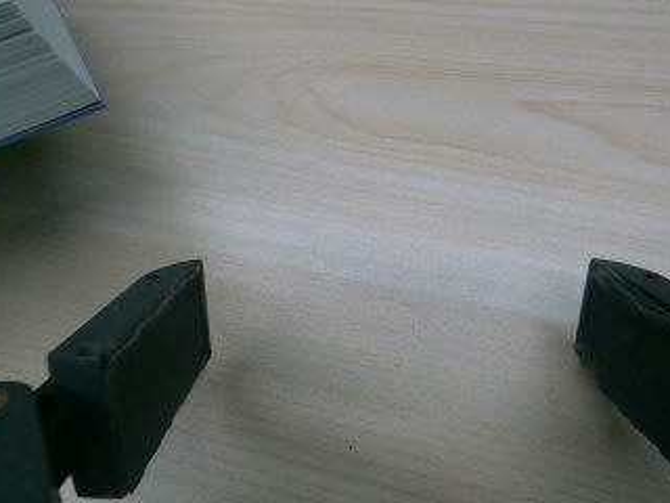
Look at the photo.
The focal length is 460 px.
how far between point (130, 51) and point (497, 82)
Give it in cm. 13.5 cm.
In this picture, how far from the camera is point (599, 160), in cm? 12.2 cm.
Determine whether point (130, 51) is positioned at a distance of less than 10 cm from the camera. No.
